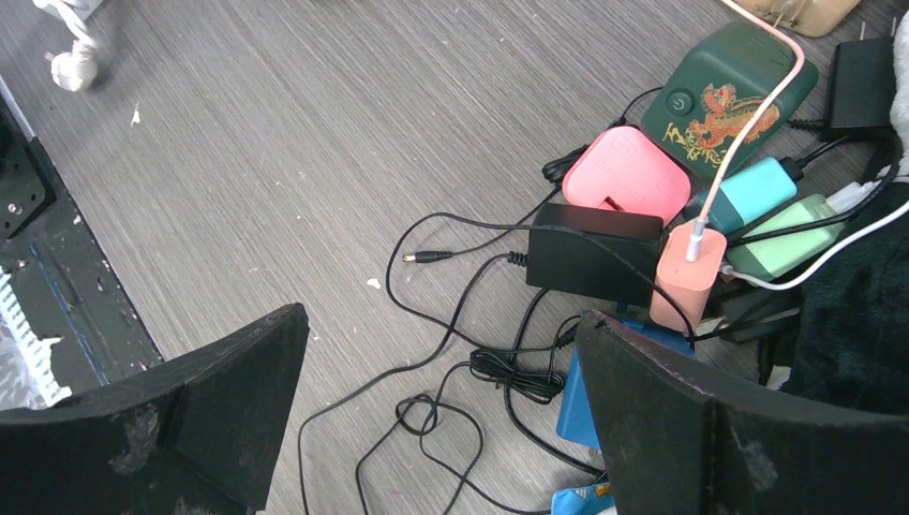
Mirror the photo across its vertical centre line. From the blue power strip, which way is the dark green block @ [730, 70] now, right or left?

left

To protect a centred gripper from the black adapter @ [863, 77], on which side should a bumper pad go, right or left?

right

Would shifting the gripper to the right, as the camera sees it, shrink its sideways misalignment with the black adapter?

yes

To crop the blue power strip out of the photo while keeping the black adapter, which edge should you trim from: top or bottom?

bottom

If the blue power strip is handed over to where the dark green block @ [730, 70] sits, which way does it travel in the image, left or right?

right

